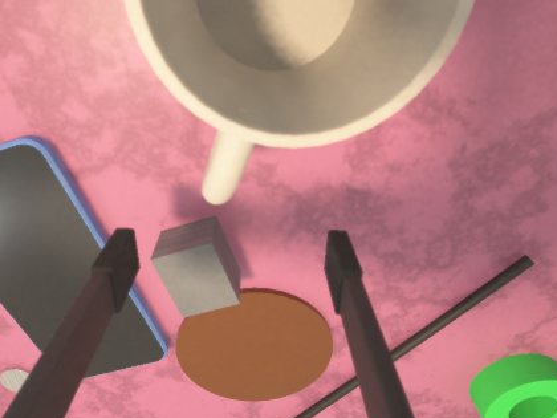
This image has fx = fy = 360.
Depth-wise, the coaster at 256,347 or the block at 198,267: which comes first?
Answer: block
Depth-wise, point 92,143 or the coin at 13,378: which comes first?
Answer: point 92,143
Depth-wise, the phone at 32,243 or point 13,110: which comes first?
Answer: point 13,110
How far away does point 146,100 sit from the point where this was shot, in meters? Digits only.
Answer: 0.160
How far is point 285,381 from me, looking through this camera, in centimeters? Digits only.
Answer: 26.4
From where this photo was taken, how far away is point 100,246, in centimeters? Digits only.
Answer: 19.1
